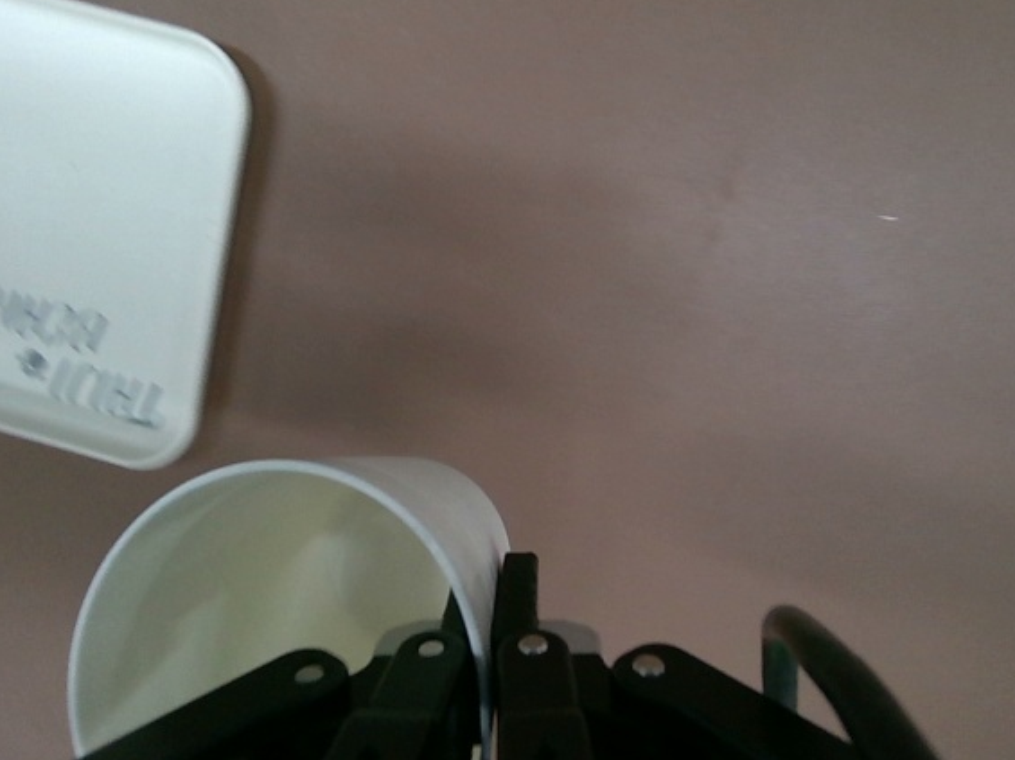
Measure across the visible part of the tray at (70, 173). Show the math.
Real span: about 22.4 cm
Edge pixels: (107, 9), (107, 460)
Span in the image = 460 - 9 = 451 px
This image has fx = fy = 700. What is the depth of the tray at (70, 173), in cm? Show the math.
Distance = focal length * real span / span in the image = 700 * 22.4 / 451 = 34.8 cm
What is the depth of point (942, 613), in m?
0.348
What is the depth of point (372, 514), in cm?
19.7
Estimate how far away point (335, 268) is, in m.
0.344
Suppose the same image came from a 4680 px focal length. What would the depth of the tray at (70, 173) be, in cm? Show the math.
Distance = focal length * real span / span in the image = 4680 * 22.4 / 451 = 232.4 cm
